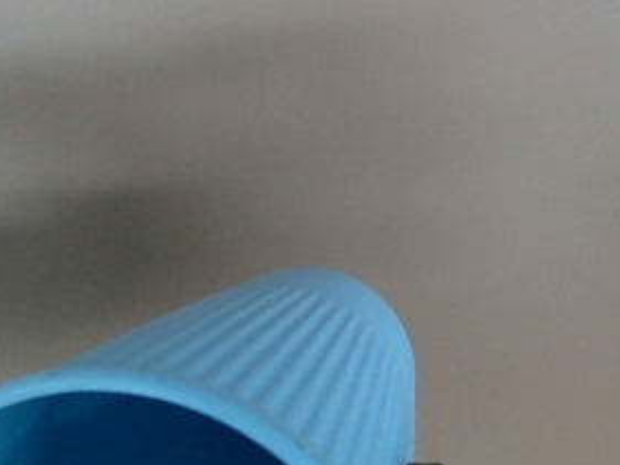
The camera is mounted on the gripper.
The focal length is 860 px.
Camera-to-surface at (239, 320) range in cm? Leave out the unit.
16.6
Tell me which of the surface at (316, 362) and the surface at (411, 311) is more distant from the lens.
surface at (411, 311)
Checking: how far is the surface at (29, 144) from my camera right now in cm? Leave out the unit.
46.6
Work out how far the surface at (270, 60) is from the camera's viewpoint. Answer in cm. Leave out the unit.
42.9
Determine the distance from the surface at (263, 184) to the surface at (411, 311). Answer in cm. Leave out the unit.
10.3
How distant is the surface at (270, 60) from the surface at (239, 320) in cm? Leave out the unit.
28.2
